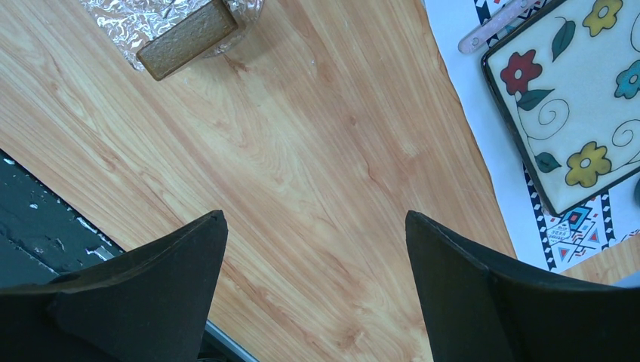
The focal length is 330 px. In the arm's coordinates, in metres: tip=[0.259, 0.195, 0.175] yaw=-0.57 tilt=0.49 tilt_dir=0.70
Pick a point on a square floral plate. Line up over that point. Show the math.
Square floral plate: at (561, 68)
Spot straight below the gripper: (283, 130)
Gap right in the picture ≈ 0.252 m
Gap up in the picture ≈ 0.051 m
Picture right, in the arm's axes = (cos(yaw), sin(yaw)) = (cos(-0.57), sin(-0.57)) = (0.842, -0.540)
Picture up, in the arm's axes = (-sin(yaw), cos(yaw)) = (0.540, 0.842)
Move = gap right × picture right + gap up × picture up = 0.252 × (0.842, -0.540) + 0.051 × (0.540, 0.842) = (0.240, -0.093) m
Goal = tip + move = (0.259, 0.195) + (0.240, -0.093) = (0.499, 0.102) m
Distance to move = √(0.240² + (-0.093)²) = 0.257 m
Lined up already (within 0.02 m)? 0.257 ≥ 0.02, so no
